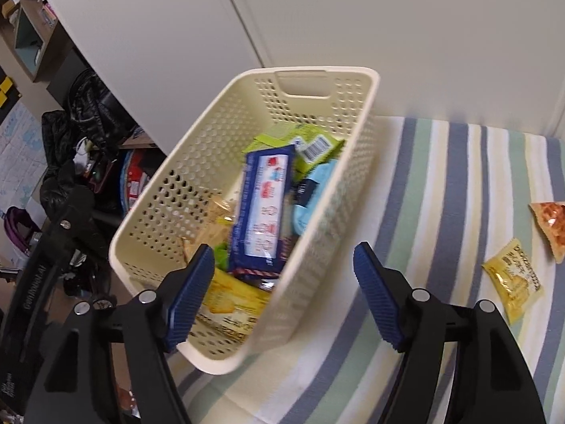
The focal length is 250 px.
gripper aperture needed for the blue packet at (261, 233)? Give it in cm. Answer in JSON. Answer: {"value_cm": 4.3}
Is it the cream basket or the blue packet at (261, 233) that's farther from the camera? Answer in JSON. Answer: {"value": "cream basket"}
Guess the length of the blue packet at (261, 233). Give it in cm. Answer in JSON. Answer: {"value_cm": 10.9}
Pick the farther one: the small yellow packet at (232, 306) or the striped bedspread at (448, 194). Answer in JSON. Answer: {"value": "striped bedspread"}
